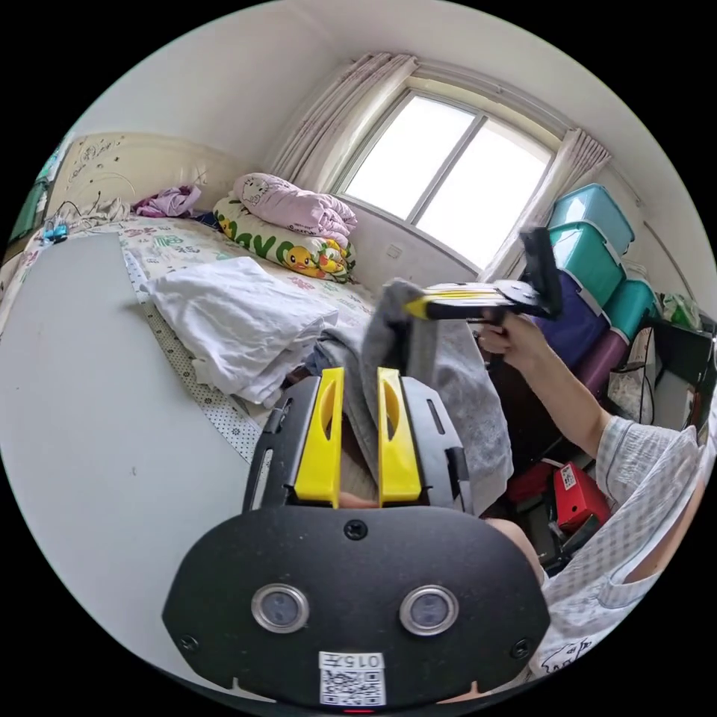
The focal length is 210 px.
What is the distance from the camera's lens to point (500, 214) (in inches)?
54.80

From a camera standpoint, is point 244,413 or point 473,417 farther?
point 473,417

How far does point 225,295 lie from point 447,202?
2.151m

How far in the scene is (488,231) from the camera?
1.507 meters

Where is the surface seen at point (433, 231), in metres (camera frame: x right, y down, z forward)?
(0.705, -1.278, 1.718)

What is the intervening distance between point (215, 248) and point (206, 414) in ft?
3.771

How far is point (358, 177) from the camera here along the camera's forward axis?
1757 millimetres

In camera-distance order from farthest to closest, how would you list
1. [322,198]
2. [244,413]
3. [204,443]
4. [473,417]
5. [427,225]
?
1. [427,225]
2. [322,198]
3. [473,417]
4. [244,413]
5. [204,443]

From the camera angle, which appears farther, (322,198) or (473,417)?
(322,198)

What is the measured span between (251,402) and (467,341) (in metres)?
0.496

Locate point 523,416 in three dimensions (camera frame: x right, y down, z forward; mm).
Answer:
(933, 298, 966)

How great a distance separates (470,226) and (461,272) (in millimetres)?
523

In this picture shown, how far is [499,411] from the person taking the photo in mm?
429

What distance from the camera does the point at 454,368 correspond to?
40.6cm

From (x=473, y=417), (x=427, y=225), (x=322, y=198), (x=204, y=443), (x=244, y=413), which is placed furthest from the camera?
(x=427, y=225)

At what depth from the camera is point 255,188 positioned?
3.660 ft

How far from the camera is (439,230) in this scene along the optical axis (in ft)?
5.547

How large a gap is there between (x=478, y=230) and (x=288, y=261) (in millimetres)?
1710

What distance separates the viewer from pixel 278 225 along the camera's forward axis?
1.187 metres

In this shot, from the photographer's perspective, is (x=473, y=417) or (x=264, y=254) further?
(x=264, y=254)

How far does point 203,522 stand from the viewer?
0.156m

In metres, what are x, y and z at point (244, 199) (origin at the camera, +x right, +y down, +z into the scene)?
(-0.910, -1.294, 1.178)

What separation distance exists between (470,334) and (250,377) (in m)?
0.509
